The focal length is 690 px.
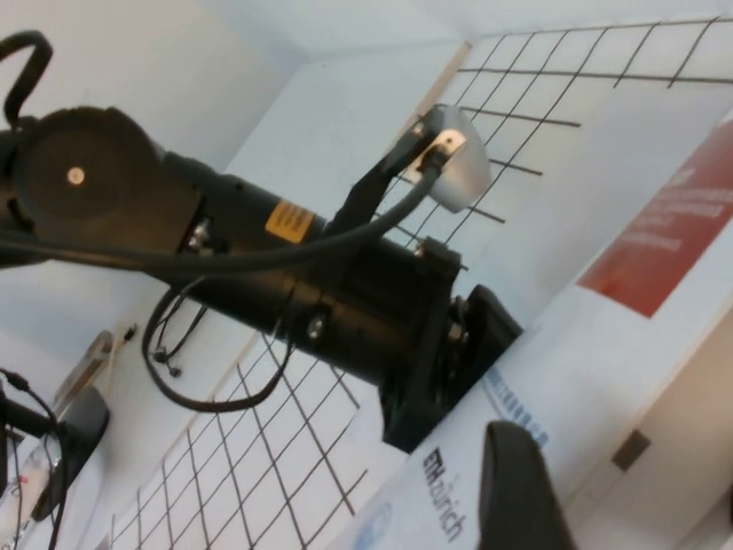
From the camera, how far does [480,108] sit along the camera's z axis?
600 millimetres

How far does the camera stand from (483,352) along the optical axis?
284 millimetres

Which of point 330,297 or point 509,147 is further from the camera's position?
point 509,147

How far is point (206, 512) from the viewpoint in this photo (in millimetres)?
596

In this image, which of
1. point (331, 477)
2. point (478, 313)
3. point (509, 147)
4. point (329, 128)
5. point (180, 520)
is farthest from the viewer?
point (329, 128)

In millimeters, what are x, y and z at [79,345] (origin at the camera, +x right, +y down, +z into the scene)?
(-638, 124, 1565)

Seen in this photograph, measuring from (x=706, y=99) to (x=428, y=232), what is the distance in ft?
0.730

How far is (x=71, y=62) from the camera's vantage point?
1.283 metres

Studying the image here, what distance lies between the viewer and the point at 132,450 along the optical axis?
0.887 m

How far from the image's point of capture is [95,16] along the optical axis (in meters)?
1.262

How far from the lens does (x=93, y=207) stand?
0.263m

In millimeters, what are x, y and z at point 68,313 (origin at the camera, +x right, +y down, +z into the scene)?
(-643, 50, 1516)

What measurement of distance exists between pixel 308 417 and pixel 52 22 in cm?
105.0

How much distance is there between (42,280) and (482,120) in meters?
1.187

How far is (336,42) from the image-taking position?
3.685 ft

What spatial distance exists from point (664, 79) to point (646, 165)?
2.97 inches

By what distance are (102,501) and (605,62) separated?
75.2 cm

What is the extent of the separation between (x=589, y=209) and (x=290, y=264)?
0.216 metres

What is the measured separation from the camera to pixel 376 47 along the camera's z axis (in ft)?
3.266

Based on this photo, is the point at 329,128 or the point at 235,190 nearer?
the point at 235,190

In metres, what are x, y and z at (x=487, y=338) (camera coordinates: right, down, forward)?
(0.050, 0.020, 0.285)

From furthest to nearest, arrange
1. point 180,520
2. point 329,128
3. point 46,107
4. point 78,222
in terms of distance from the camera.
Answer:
point 46,107, point 329,128, point 180,520, point 78,222

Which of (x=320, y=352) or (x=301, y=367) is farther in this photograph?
(x=301, y=367)
